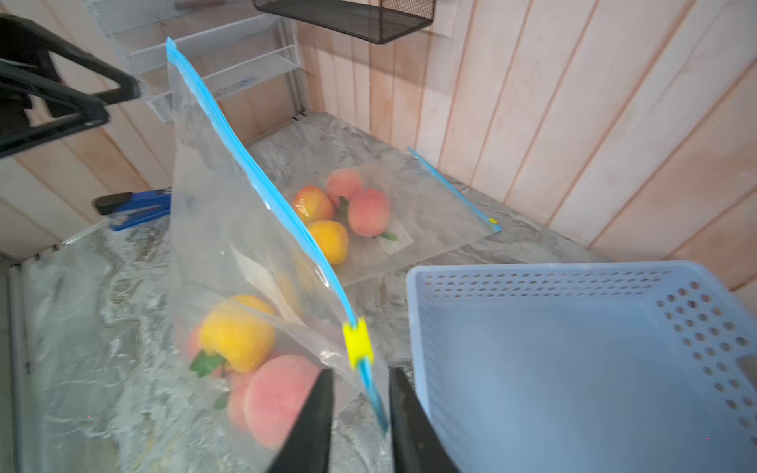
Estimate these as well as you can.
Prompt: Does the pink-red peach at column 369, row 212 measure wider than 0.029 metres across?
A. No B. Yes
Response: B.

